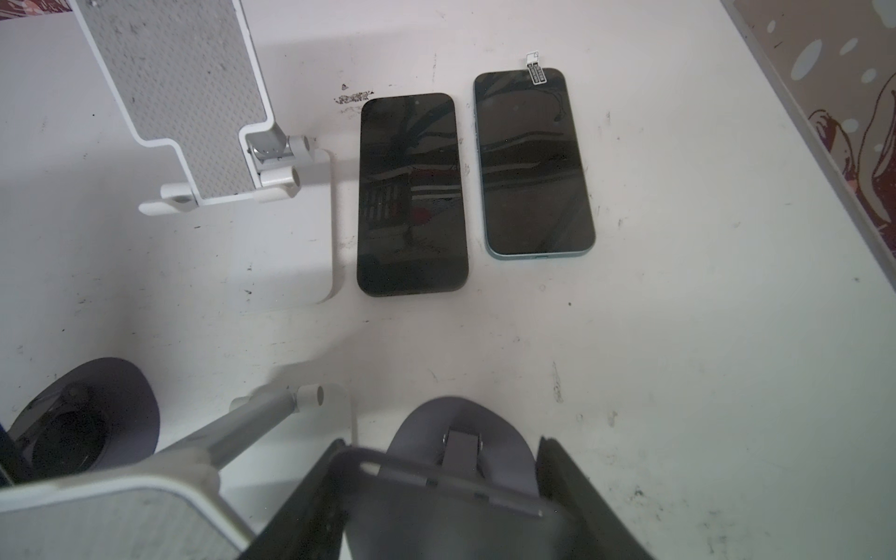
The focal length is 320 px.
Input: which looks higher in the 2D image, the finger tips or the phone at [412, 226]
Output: The phone at [412, 226].
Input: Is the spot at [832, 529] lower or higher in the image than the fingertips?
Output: Lower.
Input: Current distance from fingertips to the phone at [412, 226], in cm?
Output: 14.2 centimetres.
